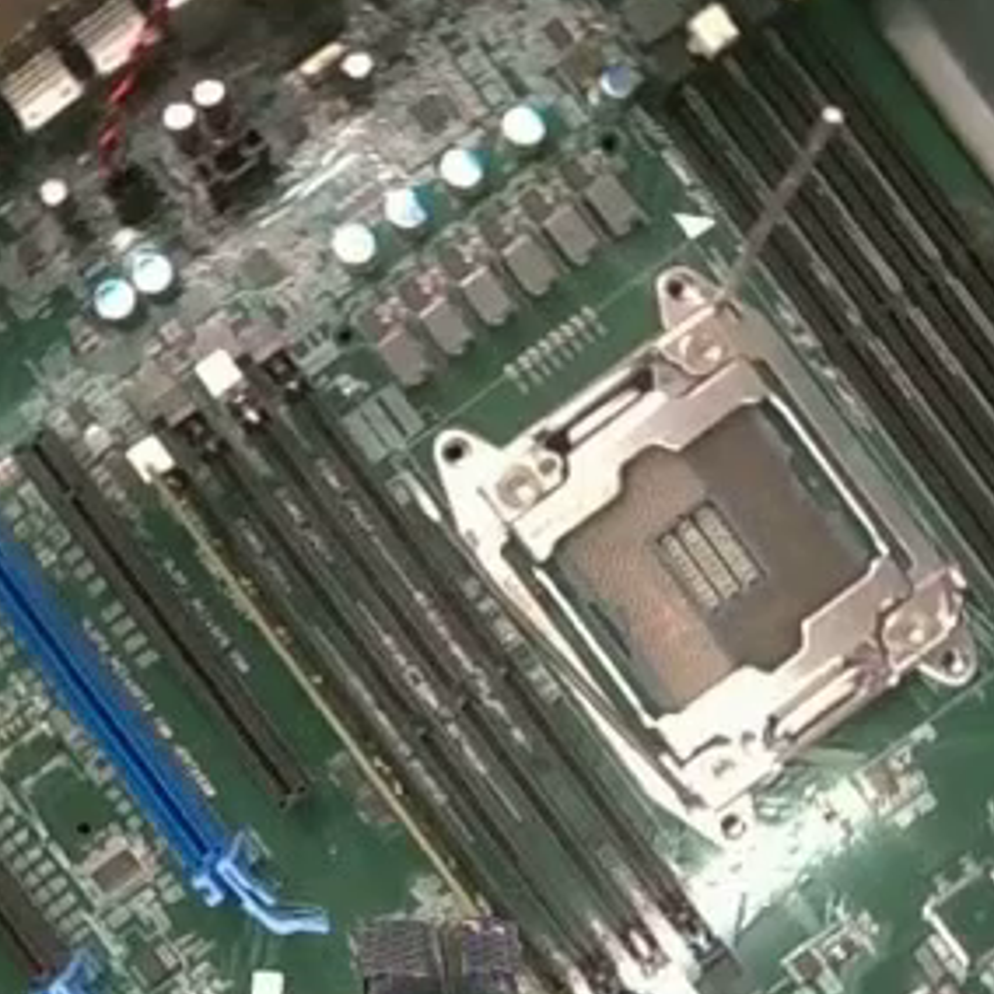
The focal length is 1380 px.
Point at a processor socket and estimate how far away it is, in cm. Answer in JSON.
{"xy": [694, 537], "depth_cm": 27.8}
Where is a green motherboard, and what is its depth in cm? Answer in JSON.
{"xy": [953, 915], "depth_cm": 28.0}
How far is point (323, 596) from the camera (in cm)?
27.6
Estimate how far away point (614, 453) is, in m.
0.275
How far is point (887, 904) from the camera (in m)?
0.280
